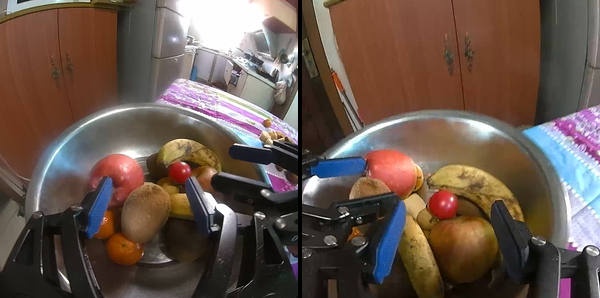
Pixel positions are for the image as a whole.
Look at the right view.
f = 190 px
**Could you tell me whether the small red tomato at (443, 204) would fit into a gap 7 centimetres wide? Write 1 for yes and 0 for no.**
1

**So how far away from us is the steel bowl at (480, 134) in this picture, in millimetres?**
The steel bowl at (480, 134) sits about 241 millimetres away.

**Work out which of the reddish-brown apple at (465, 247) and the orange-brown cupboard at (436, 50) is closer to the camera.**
Looks like the reddish-brown apple.

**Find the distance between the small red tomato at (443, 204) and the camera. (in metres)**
Somewhere near 0.170 metres.

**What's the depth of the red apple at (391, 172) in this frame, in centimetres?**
About 19.2 centimetres.

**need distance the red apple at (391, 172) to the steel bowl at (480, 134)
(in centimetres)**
The distance is about 11.9 centimetres.

